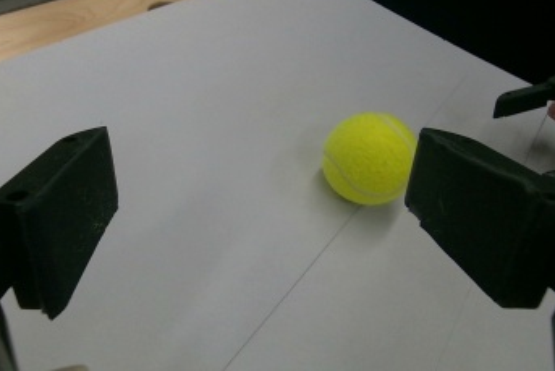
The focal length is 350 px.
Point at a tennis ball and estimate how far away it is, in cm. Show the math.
Pixel: (369, 149)
Opposite edges: (358, 203), (376, 112)
Size in pixels = sqrt((376 - 358)^2 + (203 - 112)^2) = 93 px
Actual size ≈ 6.4 cm
Depth = focal length * actual size / size in pixels = 350 * 6.4 / 93 = 24.1 cm
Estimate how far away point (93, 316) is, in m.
0.191
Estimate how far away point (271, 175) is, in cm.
27.3
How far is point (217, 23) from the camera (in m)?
0.396
